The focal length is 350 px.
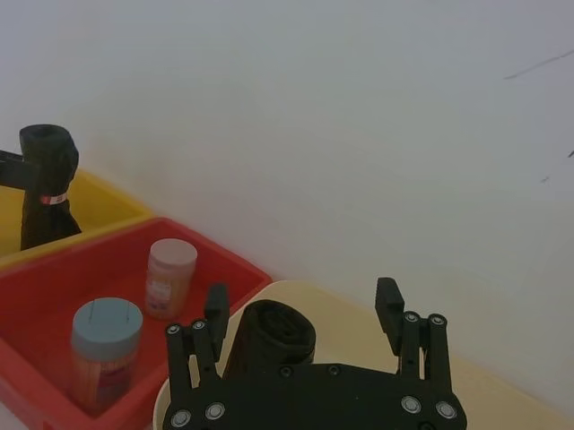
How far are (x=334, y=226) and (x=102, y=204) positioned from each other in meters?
0.32

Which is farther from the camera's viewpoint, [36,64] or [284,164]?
[36,64]

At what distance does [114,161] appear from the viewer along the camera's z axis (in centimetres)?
49.7

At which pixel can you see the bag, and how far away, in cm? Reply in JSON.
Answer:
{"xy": [271, 337], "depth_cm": 20.2}

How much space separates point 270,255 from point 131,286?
171 mm

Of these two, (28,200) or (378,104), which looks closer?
(378,104)

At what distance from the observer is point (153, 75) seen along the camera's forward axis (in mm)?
432

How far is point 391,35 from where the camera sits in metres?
0.32

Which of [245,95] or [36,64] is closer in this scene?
[245,95]

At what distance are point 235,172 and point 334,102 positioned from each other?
14.5 cm

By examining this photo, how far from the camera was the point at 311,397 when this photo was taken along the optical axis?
0.10 metres

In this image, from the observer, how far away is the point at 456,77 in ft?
1.01

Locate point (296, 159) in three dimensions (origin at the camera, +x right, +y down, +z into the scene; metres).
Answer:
(0.009, -0.062, 0.390)

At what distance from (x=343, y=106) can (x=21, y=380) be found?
0.34 m

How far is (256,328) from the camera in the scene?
8.02 inches

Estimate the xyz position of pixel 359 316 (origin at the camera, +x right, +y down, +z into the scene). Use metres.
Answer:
(0.080, 0.115, 0.399)

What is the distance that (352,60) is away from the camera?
1.107ft

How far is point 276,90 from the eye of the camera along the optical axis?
376 millimetres
